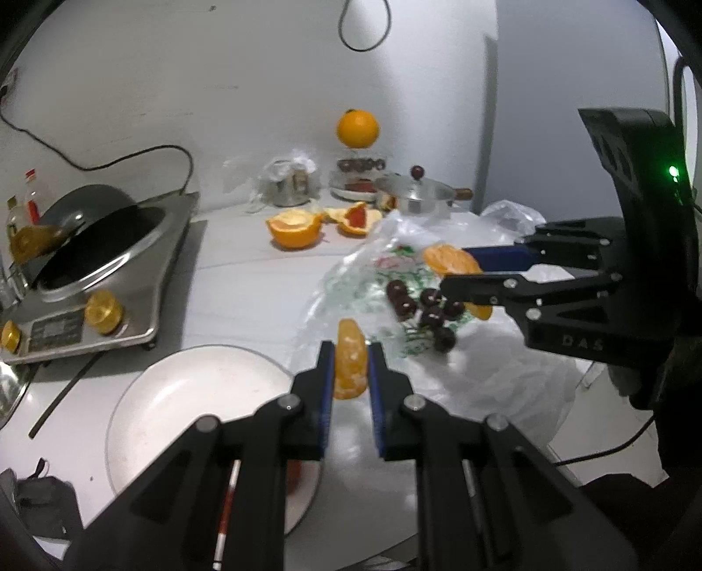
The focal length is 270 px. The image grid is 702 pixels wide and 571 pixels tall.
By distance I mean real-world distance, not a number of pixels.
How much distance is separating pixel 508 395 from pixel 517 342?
0.262ft

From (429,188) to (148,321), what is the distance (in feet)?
1.654

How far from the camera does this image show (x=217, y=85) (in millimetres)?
433

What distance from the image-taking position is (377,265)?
31.4 centimetres

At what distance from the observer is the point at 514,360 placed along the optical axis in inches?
9.52

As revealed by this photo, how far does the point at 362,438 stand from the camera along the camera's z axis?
0.185m

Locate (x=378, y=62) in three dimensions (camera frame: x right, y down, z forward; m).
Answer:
(0.081, -0.599, 0.543)

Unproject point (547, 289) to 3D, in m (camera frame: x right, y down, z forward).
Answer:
(0.095, 0.003, 0.103)

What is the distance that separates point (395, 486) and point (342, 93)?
2.495ft

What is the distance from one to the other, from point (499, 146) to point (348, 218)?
1.623ft

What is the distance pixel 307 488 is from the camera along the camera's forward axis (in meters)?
0.132

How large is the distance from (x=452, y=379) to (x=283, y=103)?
2.139ft

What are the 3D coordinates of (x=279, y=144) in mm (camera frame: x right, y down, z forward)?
(-171, -342, 582)

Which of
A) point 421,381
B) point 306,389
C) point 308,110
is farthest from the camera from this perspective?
point 308,110

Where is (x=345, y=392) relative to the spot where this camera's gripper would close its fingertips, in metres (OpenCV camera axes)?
(-0.001, 0.015, -0.014)

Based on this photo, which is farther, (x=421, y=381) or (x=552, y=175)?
(x=552, y=175)

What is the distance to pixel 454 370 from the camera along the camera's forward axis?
239mm

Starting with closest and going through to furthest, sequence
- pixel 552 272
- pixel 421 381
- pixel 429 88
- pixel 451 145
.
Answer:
1. pixel 421 381
2. pixel 552 272
3. pixel 429 88
4. pixel 451 145

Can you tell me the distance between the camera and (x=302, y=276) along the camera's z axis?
1.194 ft

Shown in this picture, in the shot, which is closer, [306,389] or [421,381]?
[306,389]

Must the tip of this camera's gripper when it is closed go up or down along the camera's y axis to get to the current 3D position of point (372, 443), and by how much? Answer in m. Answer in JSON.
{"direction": "down", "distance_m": 0.088}

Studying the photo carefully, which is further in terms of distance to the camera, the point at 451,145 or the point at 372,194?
the point at 451,145

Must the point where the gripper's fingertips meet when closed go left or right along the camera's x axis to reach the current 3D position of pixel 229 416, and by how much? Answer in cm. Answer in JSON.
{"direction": "left", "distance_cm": 9.9}

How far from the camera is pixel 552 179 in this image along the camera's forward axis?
470mm

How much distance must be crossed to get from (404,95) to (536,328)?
78.1cm

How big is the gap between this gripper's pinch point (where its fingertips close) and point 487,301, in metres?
0.081

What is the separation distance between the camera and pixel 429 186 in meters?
0.492
